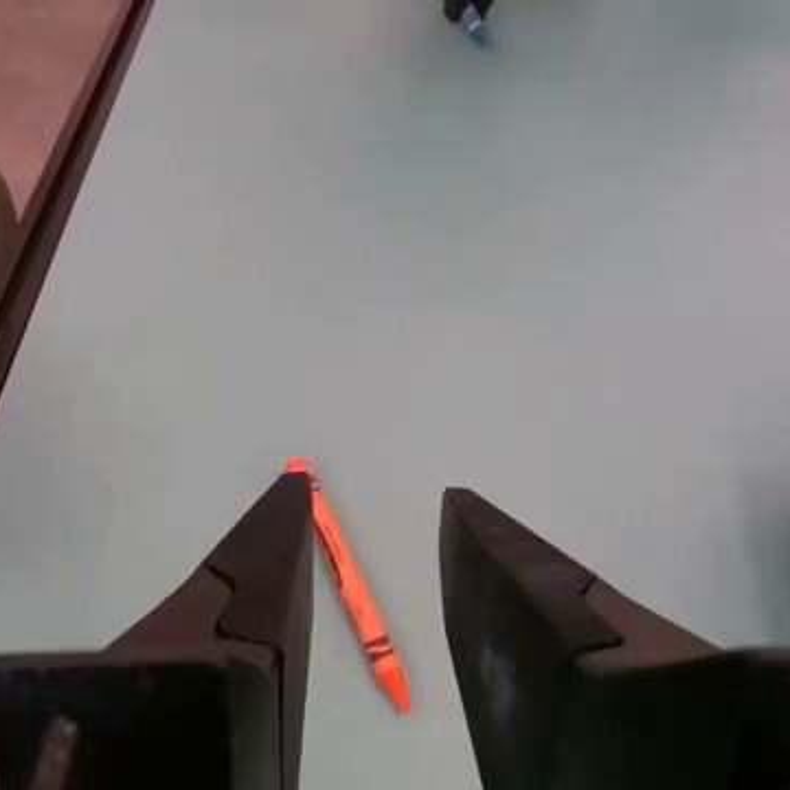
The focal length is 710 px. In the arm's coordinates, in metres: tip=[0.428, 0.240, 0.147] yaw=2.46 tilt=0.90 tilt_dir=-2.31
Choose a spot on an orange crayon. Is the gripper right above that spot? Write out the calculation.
Orange crayon: pixel (350, 591)
Spot straight below the gripper: (319, 677)
Gap right in the image ≈ 0.010 m
Gap up in the image ≈ 0.026 m
Image right, in the arm's axes = (cos(yaw), sin(yaw)) = (cos(2.46), sin(2.46)) = (-0.777, 0.630)
Image up, in the arm's axes = (-sin(yaw), cos(yaw)) = (-0.630, -0.777)
Move = gap right × image right + gap up × image up = 0.010 × (-0.777, 0.630) + 0.026 × (-0.630, -0.777) = (-0.024, -0.014) m
Target = tip + move = (0.428, 0.240) + (-0.024, -0.014) = (0.404, 0.226) m
Distance to move = √((-0.024)² + (-0.014)²) = 0.028 m
Lined up (within 0.02 m)? 0.028 ≥ 0.02, so no
